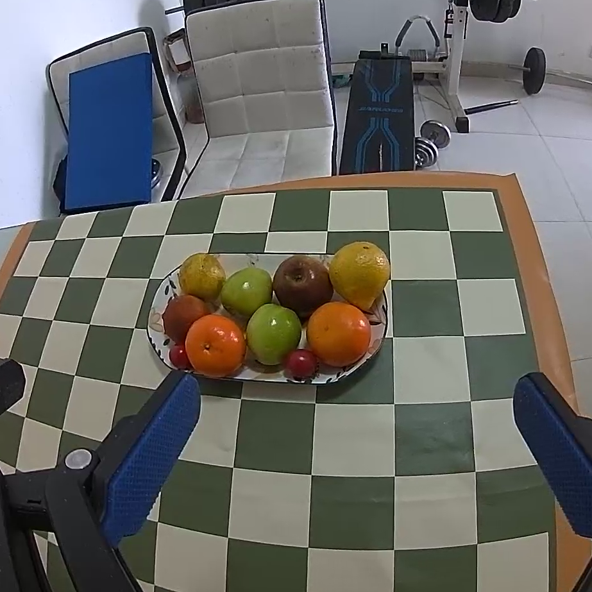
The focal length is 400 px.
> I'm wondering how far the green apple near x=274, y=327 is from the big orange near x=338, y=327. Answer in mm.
65
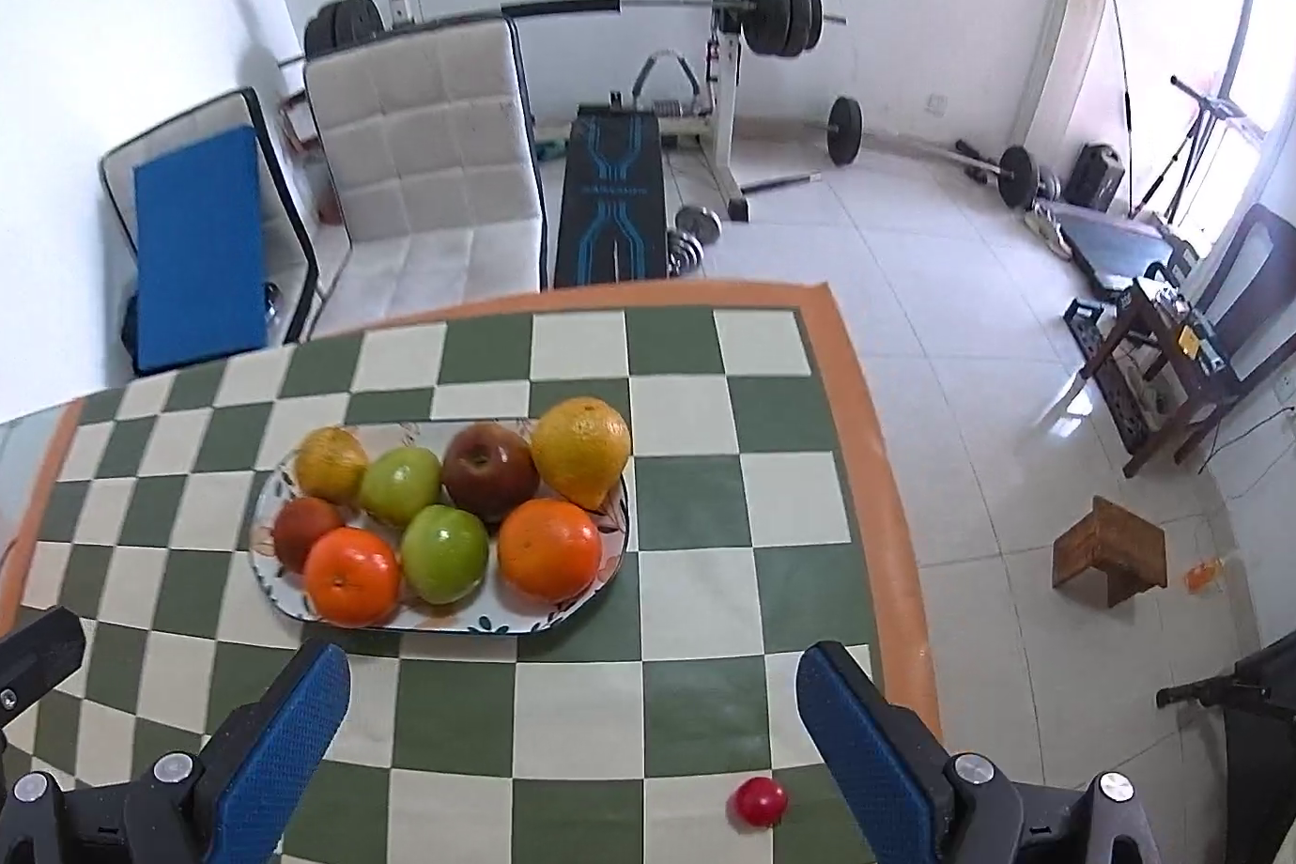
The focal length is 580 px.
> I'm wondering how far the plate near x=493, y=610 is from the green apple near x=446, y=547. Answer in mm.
55
